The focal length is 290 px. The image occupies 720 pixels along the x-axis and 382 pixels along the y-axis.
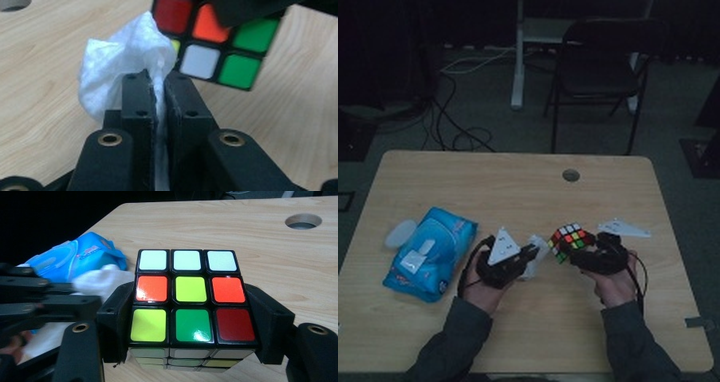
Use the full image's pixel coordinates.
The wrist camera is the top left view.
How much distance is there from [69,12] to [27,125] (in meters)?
0.18

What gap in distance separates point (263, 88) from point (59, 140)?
188 mm

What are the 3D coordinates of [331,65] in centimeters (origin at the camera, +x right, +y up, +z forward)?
(16.3, 3.1, 31.7)

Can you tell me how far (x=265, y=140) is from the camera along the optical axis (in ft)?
0.78

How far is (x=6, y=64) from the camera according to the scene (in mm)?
263

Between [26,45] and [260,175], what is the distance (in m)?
0.29

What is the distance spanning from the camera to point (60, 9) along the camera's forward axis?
13.58 inches

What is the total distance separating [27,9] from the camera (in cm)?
33.8

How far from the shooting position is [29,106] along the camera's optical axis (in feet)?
0.76

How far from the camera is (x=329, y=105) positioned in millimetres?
274

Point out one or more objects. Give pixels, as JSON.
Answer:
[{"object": "crumpled white wipe", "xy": [121, 68]}, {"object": "cube", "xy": [207, 24]}]

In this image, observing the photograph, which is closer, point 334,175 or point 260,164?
point 260,164

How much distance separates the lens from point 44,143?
0.678 feet

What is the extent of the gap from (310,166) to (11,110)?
0.23 m

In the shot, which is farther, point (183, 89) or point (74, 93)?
point (74, 93)

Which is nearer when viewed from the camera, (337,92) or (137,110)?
(137,110)

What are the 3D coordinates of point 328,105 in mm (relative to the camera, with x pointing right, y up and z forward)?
(137, -8, 274)

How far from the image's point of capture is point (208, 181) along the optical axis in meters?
0.08
